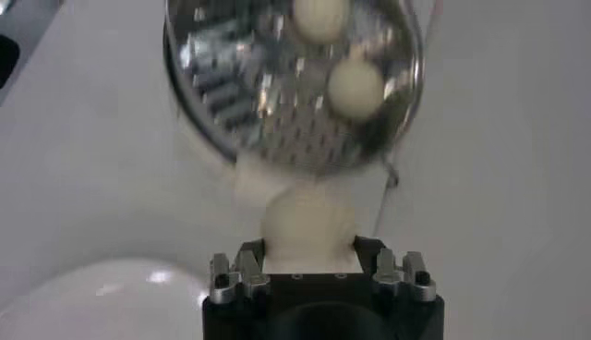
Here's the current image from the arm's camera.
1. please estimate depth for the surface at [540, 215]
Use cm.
36.3 centimetres.
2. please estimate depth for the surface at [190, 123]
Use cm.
32.5 centimetres.
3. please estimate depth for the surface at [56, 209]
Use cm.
39.1 centimetres.
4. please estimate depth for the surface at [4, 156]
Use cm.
37.5 centimetres.
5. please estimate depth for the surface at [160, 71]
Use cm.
45.7 centimetres.
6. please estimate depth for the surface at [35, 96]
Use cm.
39.3 centimetres.
